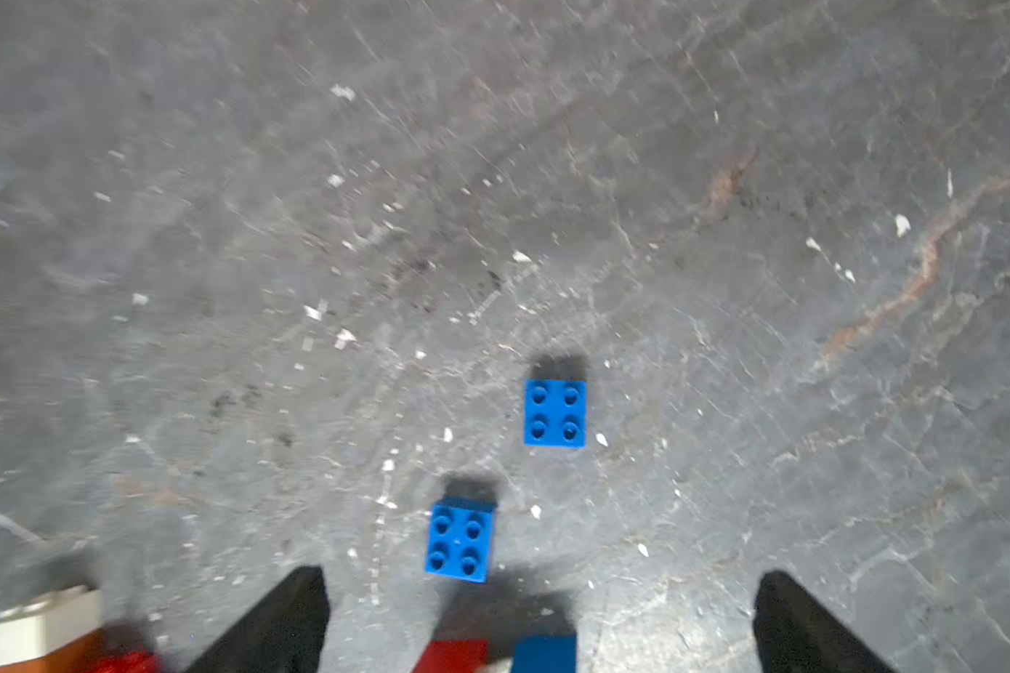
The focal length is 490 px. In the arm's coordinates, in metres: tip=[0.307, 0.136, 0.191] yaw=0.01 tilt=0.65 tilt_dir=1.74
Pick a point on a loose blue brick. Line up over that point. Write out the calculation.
Loose blue brick: pixel (462, 539)
Where the gripper would land: (588, 476)
Error right in the picture ~ -0.062 m
Error up in the picture ~ -0.027 m
Picture right, in the arm's axes = (cos(yaw), sin(yaw)) = (cos(0.01), sin(0.01)) = (1.000, 0.010)
Picture up, in the arm's axes = (-sin(yaw), cos(yaw)) = (-0.010, 1.000)
Move = error right * picture right + error up * picture up = -0.062 * (1.000, 0.010) + (-0.027) * (-0.010, 1.000) = (-0.062, -0.028) m
Goal = tip + move = (0.307, 0.136) + (-0.062, -0.028) = (0.245, 0.108) m
Distance to move = sqrt((-0.062)**2 + (-0.028)**2) = 0.068 m
Already lined up (within 0.02 m)? 0.068 >= 0.02, so no
